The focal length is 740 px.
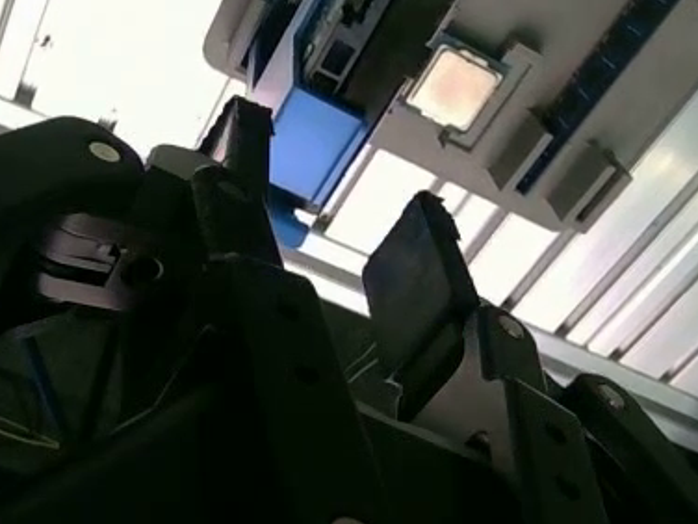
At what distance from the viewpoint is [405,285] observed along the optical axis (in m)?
0.146

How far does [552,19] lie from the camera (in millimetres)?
324

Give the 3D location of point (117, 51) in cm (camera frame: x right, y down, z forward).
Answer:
(-10.5, -9.6, 32.3)

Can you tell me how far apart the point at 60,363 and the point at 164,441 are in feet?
4.898

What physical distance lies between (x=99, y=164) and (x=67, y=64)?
252 millimetres

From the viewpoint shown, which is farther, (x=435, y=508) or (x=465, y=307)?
(x=465, y=307)

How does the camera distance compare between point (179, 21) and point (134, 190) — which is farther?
point (179, 21)

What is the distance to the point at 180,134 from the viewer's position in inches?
13.77

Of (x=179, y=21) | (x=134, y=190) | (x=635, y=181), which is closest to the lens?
(x=134, y=190)

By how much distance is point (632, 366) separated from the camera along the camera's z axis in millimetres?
457

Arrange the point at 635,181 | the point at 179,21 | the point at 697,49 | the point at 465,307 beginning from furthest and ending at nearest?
the point at 635,181, the point at 697,49, the point at 179,21, the point at 465,307

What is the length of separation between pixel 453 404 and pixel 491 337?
0.014 metres

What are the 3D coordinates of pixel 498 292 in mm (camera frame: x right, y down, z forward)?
(82, 17, 418)

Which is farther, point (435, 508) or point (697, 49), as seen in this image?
point (697, 49)

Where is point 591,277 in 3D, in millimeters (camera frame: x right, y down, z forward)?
(132, 8, 417)

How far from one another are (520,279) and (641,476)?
0.310 metres

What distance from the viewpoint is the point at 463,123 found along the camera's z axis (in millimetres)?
335

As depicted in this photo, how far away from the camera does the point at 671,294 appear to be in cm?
42.9

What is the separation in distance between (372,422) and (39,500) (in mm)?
41

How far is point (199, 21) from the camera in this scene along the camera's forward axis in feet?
1.045

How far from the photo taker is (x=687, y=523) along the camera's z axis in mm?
104

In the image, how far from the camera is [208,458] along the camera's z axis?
0.257ft

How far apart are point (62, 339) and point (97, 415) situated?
0.602ft
